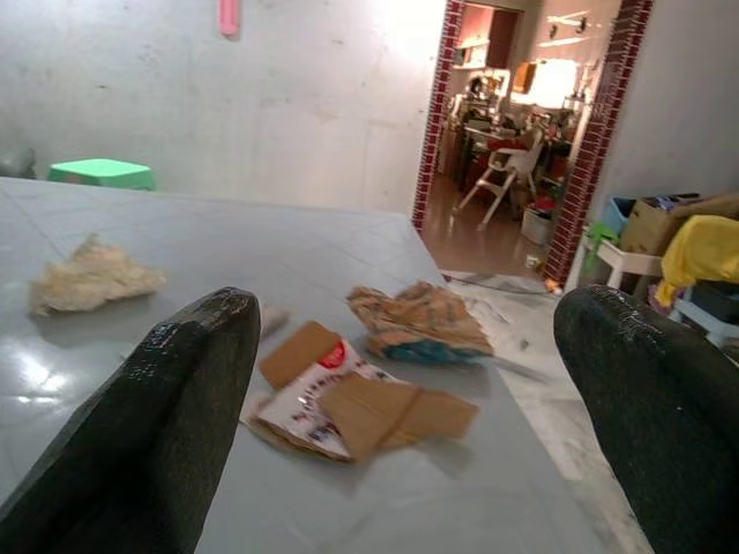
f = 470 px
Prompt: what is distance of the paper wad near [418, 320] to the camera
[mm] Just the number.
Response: 471

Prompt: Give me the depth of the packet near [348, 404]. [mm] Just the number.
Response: 357

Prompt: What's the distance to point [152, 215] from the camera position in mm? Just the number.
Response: 810

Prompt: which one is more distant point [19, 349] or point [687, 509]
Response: point [19, 349]

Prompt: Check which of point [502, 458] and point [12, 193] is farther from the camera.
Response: point [12, 193]

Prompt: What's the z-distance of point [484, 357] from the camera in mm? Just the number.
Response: 444

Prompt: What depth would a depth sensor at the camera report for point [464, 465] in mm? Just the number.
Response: 333

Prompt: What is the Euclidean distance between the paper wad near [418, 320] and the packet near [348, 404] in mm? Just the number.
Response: 141

